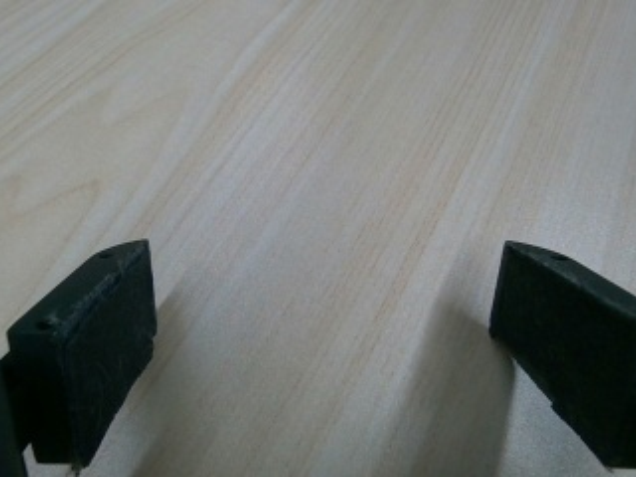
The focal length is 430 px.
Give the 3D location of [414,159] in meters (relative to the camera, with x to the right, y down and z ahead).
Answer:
(0.029, -0.024, 0.132)

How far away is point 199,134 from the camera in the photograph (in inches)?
5.15

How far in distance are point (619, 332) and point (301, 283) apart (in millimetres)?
67

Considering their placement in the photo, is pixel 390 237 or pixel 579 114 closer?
pixel 390 237

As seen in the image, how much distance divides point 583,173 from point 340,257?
79mm

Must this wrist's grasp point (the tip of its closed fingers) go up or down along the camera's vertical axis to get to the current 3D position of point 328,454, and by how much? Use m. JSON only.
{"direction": "down", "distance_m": 0.039}

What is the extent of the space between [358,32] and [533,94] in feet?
0.208

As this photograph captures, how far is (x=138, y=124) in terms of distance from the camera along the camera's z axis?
131 millimetres

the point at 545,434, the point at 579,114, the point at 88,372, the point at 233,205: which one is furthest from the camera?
the point at 579,114

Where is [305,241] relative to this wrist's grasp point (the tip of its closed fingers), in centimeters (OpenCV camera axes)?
(-0.5, -0.7, 0.3)

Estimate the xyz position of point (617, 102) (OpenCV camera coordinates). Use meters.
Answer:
(0.098, -0.045, 0.149)

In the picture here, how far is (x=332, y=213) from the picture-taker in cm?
12.1

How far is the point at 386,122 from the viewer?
0.453 feet

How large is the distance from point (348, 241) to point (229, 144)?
0.156 ft

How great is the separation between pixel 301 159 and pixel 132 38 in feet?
0.263

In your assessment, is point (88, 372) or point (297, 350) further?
point (297, 350)

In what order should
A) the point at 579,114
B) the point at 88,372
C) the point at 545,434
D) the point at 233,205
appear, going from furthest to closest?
the point at 579,114 > the point at 233,205 > the point at 545,434 > the point at 88,372

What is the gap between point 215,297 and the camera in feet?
0.353

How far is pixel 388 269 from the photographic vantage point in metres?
0.115

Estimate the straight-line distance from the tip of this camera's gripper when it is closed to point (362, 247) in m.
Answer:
0.012

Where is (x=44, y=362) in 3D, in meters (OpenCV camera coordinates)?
(-0.037, 0.017, 0.055)

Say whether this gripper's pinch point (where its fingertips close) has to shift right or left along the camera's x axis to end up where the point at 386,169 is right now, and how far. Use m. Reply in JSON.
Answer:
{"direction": "right", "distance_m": 0.019}

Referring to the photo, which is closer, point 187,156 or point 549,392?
point 549,392

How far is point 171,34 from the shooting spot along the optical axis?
0.151m

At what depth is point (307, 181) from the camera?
125 mm

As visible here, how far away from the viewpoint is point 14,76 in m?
0.137

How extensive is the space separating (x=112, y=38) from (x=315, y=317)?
0.404 feet
